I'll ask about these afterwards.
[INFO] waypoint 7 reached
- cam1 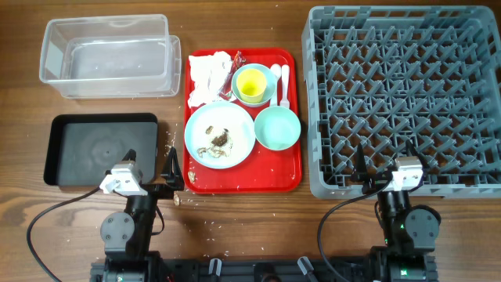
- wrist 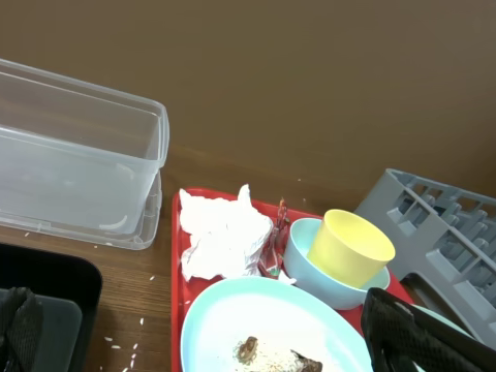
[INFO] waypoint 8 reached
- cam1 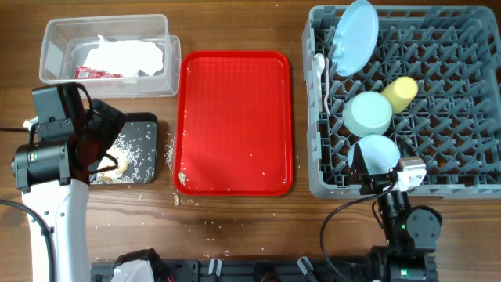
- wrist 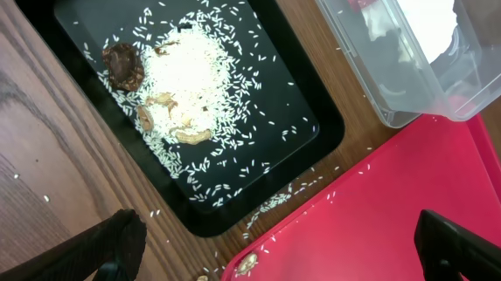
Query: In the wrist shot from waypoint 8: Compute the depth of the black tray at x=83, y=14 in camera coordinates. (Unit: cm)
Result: About 25.9 cm
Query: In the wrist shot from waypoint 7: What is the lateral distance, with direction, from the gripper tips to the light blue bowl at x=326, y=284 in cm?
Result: Right by 12.7 cm
